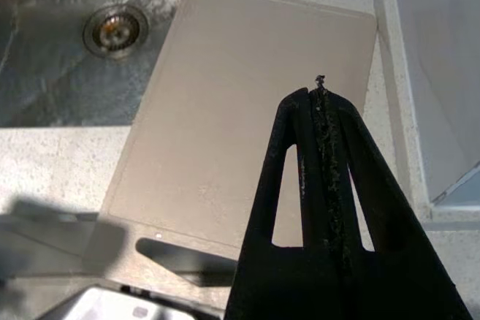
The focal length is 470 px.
### width check, the drain vs 6 centimeters: is it wider
(Y/N)
Y

### How far from the stainless steel sink basin seen at (7, 38) is the cutting board seen at (254, 42)? [cm] Digits only.
51.2

